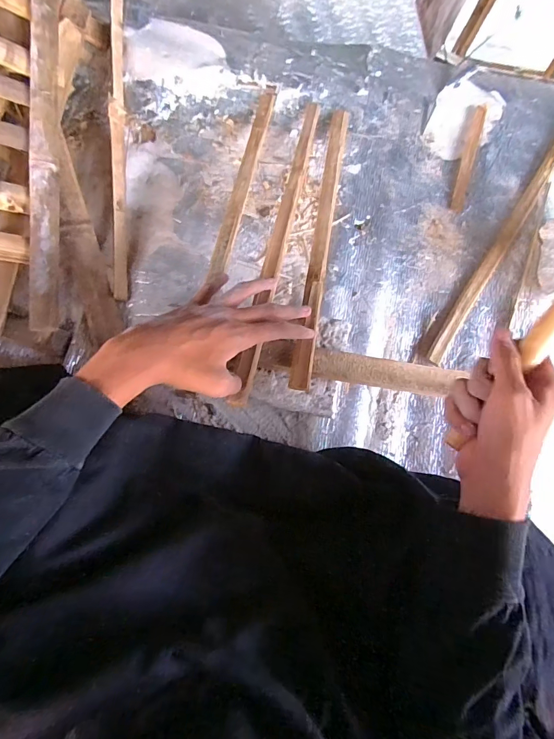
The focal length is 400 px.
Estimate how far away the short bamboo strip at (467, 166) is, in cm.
64.0
